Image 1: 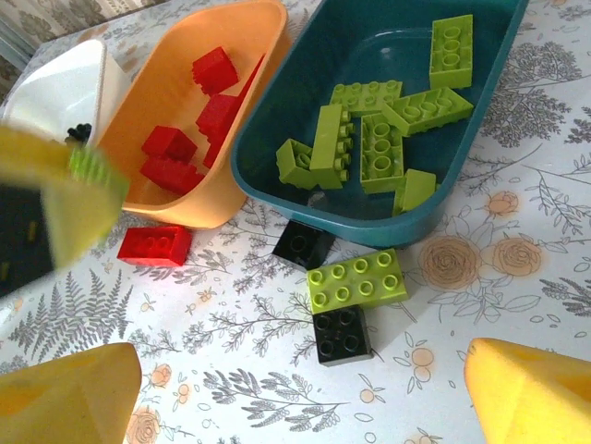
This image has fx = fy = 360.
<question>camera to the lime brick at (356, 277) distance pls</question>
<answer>9.6 in from the camera.</answer>
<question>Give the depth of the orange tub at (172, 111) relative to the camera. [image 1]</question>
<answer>Maybe 16.3 in.</answer>
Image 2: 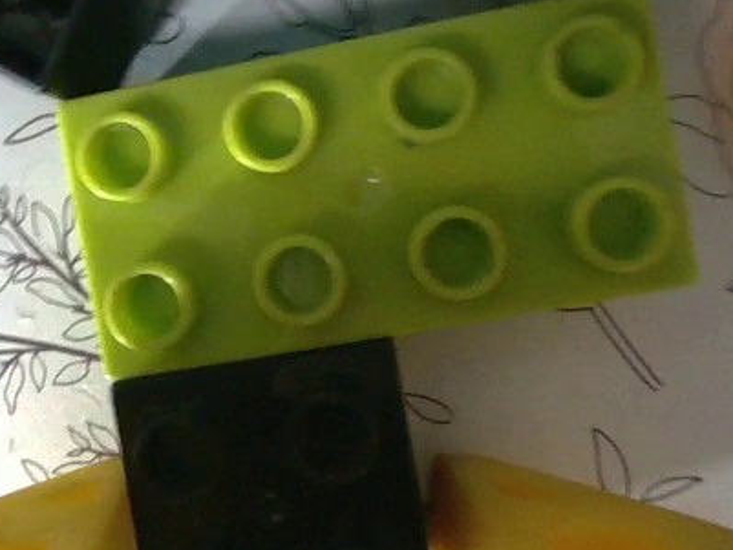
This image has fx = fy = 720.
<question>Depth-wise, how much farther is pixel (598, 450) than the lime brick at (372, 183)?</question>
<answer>About 0.9 in.</answer>
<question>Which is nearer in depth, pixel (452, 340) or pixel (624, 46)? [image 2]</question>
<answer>That would be pixel (624, 46).</answer>
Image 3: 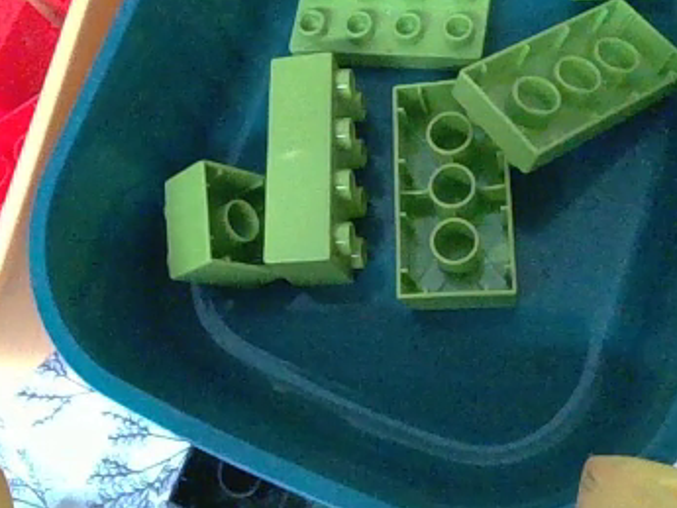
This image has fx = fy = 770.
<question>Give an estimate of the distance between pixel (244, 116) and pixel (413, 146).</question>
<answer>About 2.4 in.</answer>
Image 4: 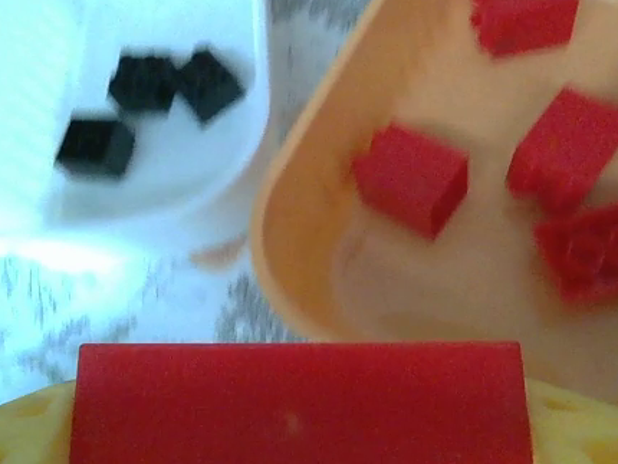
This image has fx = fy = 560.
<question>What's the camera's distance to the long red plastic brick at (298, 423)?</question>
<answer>About 2.9 in from the camera.</answer>
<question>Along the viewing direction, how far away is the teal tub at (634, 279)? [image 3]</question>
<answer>It's roughly 8.6 in from the lens.</answer>
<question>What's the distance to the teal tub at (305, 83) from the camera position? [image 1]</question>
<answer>Its depth is about 12.5 in.</answer>
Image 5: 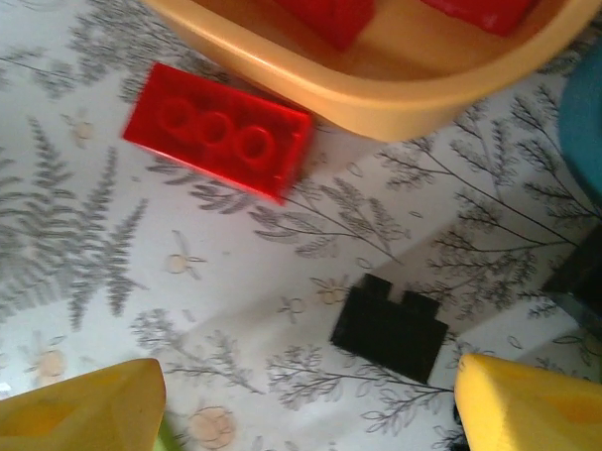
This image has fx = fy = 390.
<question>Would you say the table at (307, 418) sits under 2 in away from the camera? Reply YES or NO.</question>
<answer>NO.</answer>
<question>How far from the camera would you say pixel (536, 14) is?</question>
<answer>Estimated at 4.7 in.</answer>
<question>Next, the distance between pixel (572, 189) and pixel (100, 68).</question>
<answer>Estimated: 7.9 in.</answer>
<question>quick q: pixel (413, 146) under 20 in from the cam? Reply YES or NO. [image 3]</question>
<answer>YES.</answer>
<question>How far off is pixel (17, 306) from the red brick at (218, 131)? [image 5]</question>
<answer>Straight line: 4.6 in.</answer>
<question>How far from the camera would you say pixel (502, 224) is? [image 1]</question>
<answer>The camera is 9.5 in from pixel (502, 224).</answer>
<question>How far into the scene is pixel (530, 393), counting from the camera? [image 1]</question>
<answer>Roughly 2.7 in.</answer>
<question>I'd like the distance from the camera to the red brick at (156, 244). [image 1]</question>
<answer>I'd estimate 12.7 in.</answer>
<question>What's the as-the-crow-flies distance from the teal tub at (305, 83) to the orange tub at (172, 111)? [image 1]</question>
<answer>They're about 7.1 in apart.</answer>
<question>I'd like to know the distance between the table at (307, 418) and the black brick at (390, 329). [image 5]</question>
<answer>roughly 2.2 in</answer>
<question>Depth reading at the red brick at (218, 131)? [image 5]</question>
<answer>Its depth is about 5.6 in.</answer>
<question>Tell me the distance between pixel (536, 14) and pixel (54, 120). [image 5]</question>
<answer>approx 7.6 in</answer>
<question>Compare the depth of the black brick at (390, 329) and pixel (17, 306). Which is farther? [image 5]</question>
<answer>Farther: pixel (17, 306)</answer>
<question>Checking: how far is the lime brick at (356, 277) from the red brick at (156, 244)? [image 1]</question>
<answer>Roughly 7.3 in.</answer>
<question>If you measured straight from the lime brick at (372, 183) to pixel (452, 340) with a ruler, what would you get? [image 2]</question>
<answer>Approximately 1.2 in.</answer>
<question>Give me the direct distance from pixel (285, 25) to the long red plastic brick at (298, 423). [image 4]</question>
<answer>About 11.7 in apart.</answer>
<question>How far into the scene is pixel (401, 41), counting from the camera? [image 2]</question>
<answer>2.8 in from the camera.</answer>
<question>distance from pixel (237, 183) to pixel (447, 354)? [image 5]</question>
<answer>It comes to 3.9 in.</answer>
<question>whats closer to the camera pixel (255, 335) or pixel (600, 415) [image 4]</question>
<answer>Pixel (600, 415), by the look of it.</answer>
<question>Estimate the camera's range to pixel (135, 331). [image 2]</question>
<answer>It's roughly 2.9 in from the lens.</answer>
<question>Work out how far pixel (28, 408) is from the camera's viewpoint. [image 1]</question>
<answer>The depth is 2.4 in.</answer>
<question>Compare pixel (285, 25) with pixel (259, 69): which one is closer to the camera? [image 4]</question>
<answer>Pixel (259, 69).</answer>
